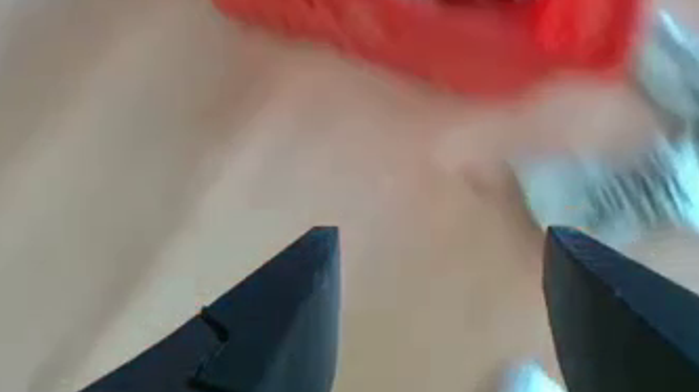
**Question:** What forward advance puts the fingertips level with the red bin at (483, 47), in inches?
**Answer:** 1.8 in

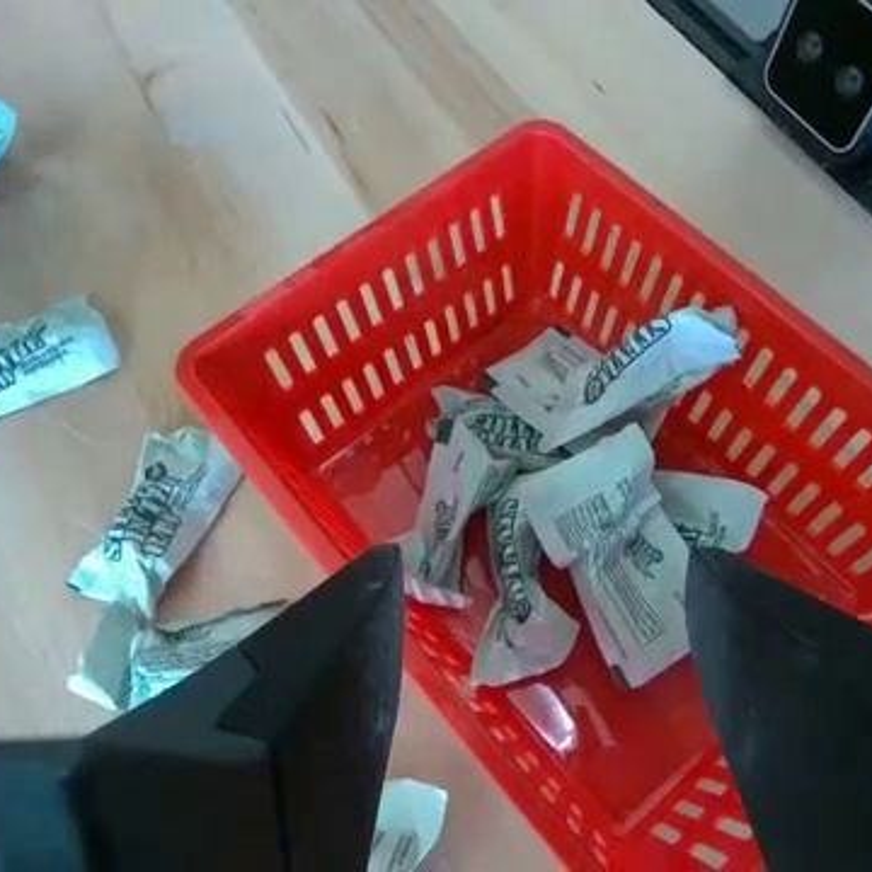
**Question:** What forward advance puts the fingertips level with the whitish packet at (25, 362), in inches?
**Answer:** 5.1 in

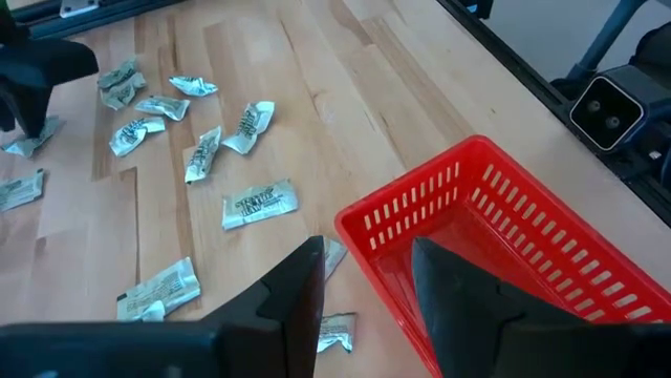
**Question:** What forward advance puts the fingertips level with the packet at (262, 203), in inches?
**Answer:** 6.1 in

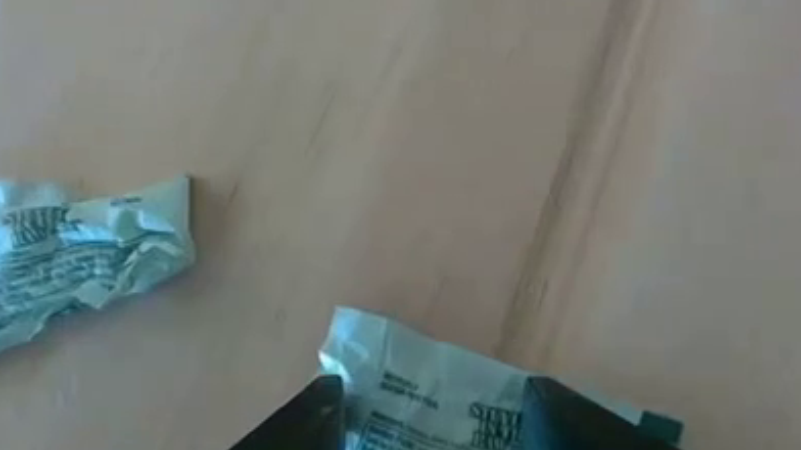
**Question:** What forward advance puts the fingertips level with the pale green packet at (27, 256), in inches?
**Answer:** 0.4 in

